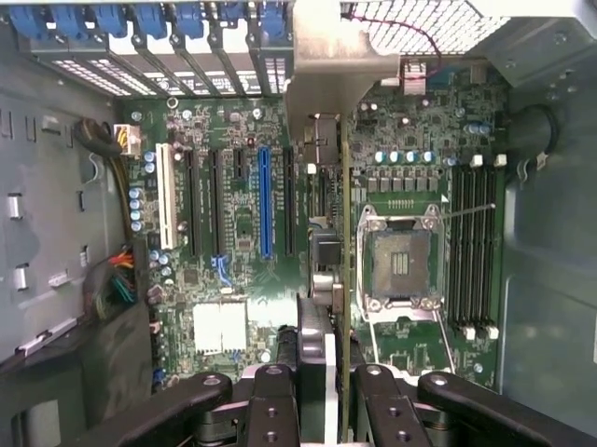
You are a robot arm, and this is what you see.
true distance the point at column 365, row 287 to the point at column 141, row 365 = 19 cm
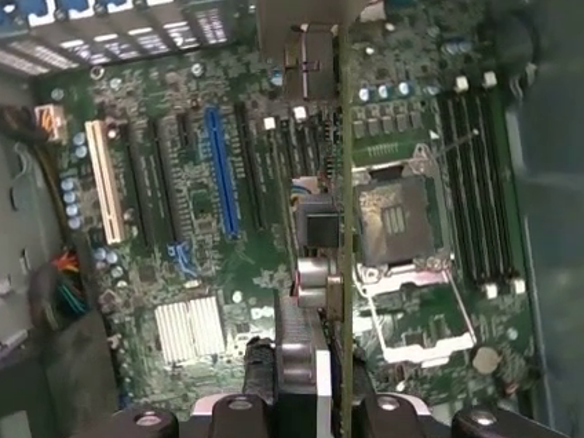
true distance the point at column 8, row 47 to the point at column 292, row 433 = 27 cm
